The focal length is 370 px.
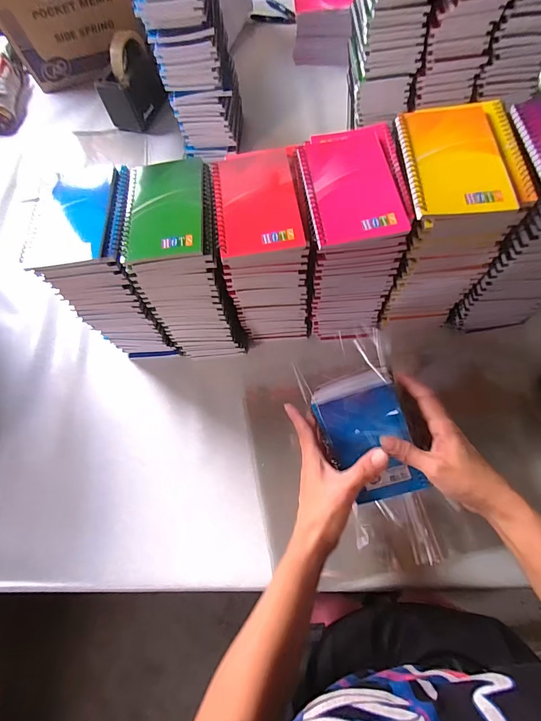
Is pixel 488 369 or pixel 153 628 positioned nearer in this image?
pixel 488 369

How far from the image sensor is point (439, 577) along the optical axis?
416mm

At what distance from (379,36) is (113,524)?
2.582 ft

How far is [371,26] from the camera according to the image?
0.54 meters

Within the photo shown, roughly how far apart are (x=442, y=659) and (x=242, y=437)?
0.30m

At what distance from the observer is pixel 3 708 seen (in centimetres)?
101.6

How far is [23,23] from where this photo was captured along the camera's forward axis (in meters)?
0.71

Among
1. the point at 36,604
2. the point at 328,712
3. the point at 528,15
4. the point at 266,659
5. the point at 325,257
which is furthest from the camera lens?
the point at 36,604

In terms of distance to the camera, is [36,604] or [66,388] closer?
[66,388]

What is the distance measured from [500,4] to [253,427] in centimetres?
66.9

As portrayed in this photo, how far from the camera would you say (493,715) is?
0.20 m

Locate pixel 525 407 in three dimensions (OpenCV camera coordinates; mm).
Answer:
(326, 59, 470)

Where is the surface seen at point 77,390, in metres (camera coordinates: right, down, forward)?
(-0.289, 0.045, 0.554)

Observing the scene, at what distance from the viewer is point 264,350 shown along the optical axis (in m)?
0.55

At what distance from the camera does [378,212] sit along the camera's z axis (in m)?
0.34

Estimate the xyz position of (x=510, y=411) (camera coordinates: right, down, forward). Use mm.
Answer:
(309, 66, 476)

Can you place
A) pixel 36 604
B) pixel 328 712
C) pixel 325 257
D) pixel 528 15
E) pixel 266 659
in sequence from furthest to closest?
1. pixel 36 604
2. pixel 528 15
3. pixel 325 257
4. pixel 266 659
5. pixel 328 712

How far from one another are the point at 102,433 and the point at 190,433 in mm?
129

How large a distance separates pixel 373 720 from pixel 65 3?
1.11 m

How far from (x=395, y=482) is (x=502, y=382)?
0.736 feet

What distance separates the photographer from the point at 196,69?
0.56 m

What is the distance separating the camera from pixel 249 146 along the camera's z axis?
724mm

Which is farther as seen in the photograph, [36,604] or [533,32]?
[36,604]
